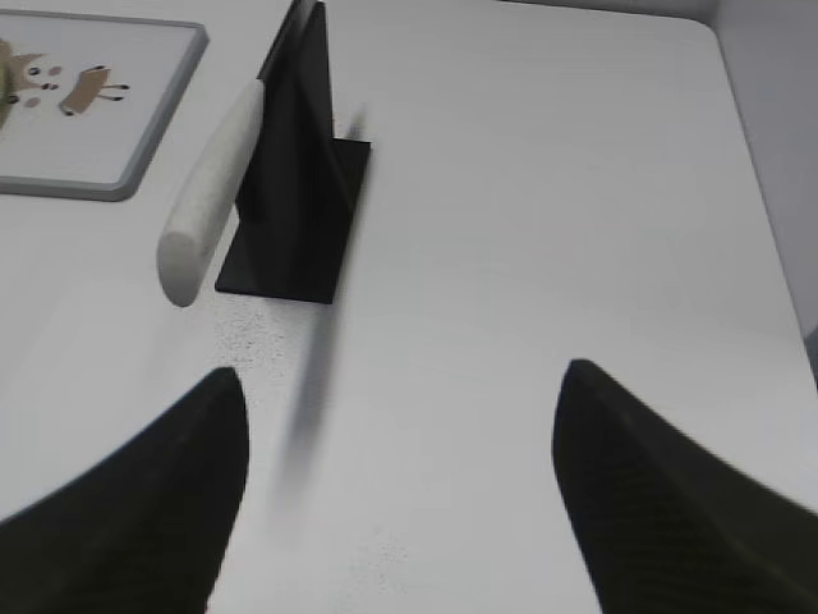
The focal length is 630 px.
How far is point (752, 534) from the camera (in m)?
0.069
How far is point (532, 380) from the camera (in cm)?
38.3
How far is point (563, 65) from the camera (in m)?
0.573
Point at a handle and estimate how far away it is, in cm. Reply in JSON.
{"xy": [211, 192], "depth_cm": 26.7}
